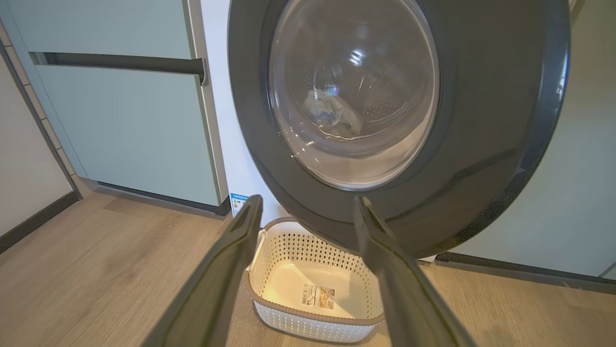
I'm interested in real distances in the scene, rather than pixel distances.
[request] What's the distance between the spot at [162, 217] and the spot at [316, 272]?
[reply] 56.5 centimetres or so.
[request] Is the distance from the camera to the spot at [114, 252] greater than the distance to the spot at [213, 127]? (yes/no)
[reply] yes
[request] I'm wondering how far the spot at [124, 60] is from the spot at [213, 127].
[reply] Around 25.0 centimetres.
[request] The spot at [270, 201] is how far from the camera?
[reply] The depth is 65.7 centimetres.
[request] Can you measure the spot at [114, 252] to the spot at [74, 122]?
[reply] 40.6 centimetres or so.
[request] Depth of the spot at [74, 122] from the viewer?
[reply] It's roughly 67.1 centimetres from the lens.
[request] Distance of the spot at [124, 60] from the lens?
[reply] Roughly 52.7 centimetres.
